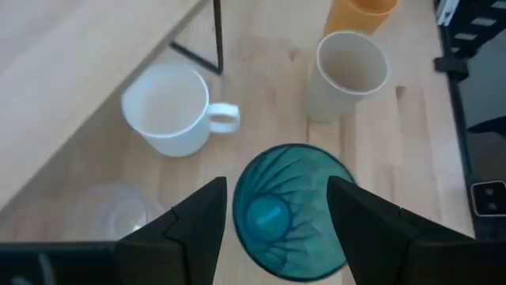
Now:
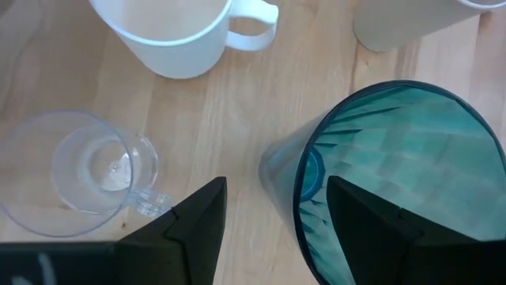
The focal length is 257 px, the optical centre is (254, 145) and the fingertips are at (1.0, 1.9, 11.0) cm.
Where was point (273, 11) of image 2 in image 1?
[234, 109]
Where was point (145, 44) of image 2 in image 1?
[156, 138]
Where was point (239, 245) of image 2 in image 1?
[230, 284]
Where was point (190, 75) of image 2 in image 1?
[187, 154]
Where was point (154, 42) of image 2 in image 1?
[161, 135]
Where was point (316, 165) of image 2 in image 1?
[286, 209]
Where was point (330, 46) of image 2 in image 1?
[287, 122]
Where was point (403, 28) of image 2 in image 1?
[331, 106]
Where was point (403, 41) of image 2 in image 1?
[335, 114]
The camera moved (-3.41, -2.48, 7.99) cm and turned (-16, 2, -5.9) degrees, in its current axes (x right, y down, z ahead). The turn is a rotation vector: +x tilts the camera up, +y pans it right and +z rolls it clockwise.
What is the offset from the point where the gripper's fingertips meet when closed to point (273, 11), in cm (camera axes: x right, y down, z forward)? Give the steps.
Match in image 1: (234, 109)
Lens distortion: small
Corrected for the turn = (234, 109) rotated by (16, -2, 5.9) degrees = (231, 28)
Parallax in x = 231 - 273 = -42 px
Pixels from centre = 231 - 254 = -23 px
Depth = (focal length * move right - pixels from centre * move ahead) / parallax = (257 * (-3.41) - (-23) * 7.99) / (-42) = (-876.37 - (-183.77)) / (-42) = -692.6 / (-42) = 16.5 cm
Right of the camera = (x - centre x) * depth / focal length = (273 - 254) * 16.5 / 257 = 1.2 cm
Down from the camera = (y - centre y) * depth / focal length = (11 - 145) * 16.5 / 257 = -8.6 cm
From the fingertips = (right, down, depth) - fingertips = (1.2, -8.6, 16.5) - (1.0, 1.9, 11.0) = (0.2, -10.5, 5.5) cm
Between the fingers? no
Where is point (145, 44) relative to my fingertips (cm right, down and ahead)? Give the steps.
Match in image 1: (156, 138)
Lens distortion: small
Corrected for the turn = (156, 138) rotated by (16, -2, 5.9) degrees = (145, 52)
Parallax in y = 52 - 44 = 8 px, too small to triangulate
Depth by eye ~ 13.9 cm
Right of the camera = (x - centre x) * depth / focal length = (145 - 254) * 13.9 / 257 = -5.9 cm
Down from the camera = (y - centre y) * depth / focal length = (44 - 145) * 13.9 / 257 = -5.5 cm
From the fingertips = (right, down, depth) - fingertips = (-5.9, -5.5, 13.9) - (1.0, 1.9, 11.0) = (-6.9, -7.4, 2.9) cm
Between the fingers? no
